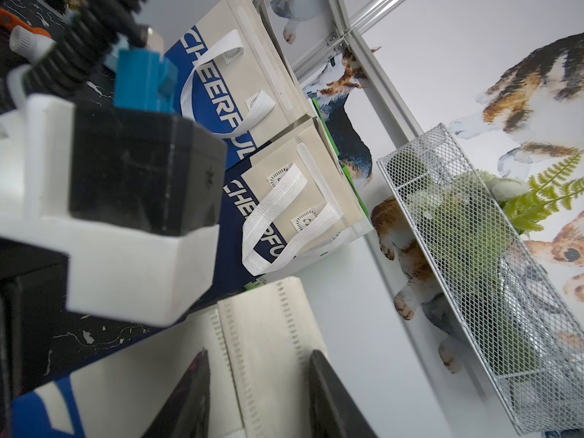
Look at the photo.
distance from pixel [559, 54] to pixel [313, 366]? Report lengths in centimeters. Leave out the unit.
69.3
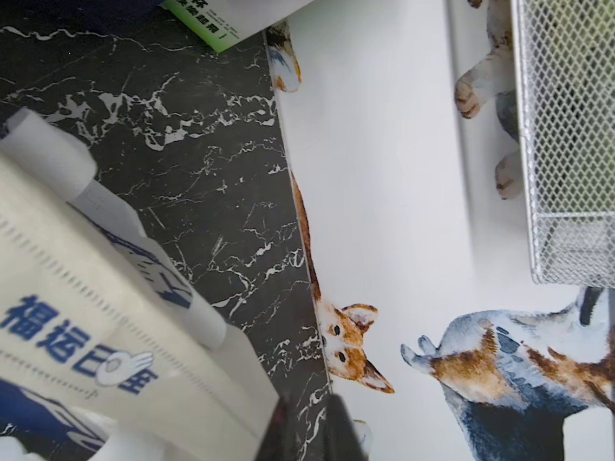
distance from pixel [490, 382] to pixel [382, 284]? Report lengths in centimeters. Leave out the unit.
18.2
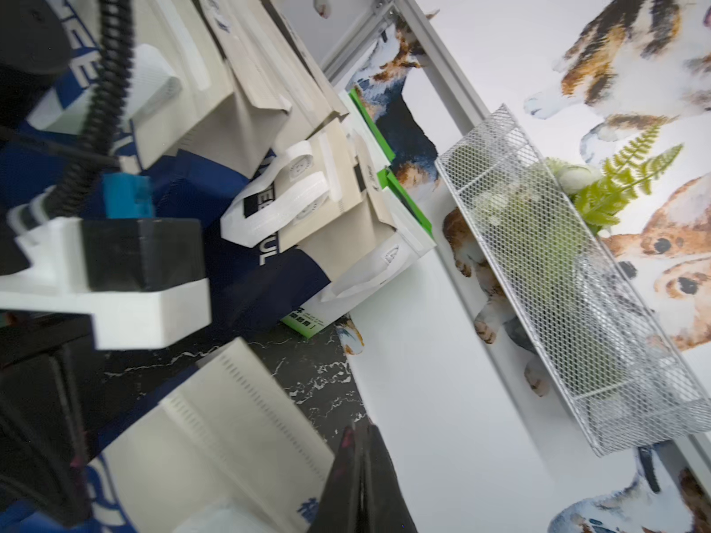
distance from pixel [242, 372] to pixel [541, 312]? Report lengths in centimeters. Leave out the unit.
34.5
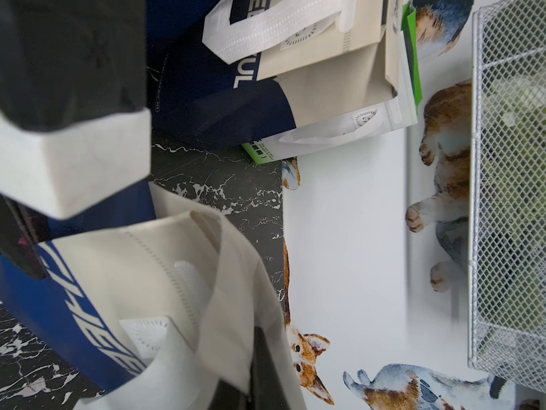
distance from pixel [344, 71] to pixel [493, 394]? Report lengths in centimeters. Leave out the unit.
49.7
